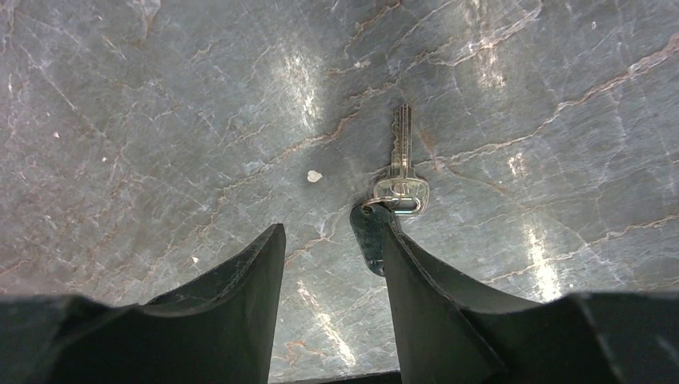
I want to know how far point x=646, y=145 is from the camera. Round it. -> 5 inches or so.
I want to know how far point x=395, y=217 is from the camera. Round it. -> 7 inches or so.
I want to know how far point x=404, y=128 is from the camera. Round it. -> 6 inches or so.
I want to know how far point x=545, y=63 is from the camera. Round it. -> 5 inches or so.
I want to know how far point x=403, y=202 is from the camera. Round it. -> 6 inches or so.
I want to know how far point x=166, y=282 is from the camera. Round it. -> 9 inches or so.
